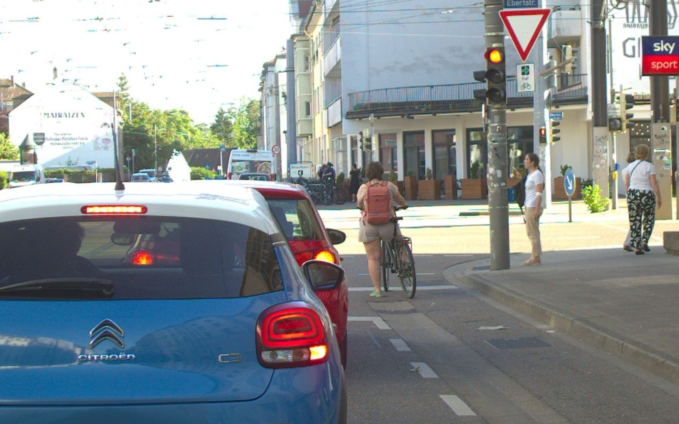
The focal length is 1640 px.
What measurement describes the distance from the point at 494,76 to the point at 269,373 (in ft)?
227

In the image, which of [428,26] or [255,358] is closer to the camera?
[255,358]

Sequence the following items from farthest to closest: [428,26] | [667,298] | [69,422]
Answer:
[428,26]
[667,298]
[69,422]

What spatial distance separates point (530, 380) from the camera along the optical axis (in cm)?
1210

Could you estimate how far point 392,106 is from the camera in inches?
2907

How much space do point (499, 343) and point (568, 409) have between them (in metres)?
4.22

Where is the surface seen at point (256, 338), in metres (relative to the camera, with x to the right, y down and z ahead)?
(-0.29, 0.43, 5.68)

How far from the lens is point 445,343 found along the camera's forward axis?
15159mm

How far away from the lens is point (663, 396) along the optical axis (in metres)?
11.0

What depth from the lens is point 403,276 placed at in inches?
842

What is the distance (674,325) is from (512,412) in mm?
4237

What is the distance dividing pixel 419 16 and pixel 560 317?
5836 centimetres

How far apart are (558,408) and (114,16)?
31.3 metres

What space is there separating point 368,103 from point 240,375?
2697 inches

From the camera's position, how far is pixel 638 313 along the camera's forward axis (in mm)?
15626

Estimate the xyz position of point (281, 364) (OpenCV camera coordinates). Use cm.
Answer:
(-20, 53, 576)

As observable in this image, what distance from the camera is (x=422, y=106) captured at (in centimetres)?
6870

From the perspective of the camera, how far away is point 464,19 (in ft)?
243

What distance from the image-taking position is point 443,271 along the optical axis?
24602 mm

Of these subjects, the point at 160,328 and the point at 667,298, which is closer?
the point at 160,328

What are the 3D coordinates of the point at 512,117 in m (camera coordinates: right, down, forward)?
(7.27, -3.94, 69.09)

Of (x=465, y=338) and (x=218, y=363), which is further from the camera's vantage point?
(x=465, y=338)

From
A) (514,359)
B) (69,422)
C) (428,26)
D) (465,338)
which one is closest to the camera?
(69,422)
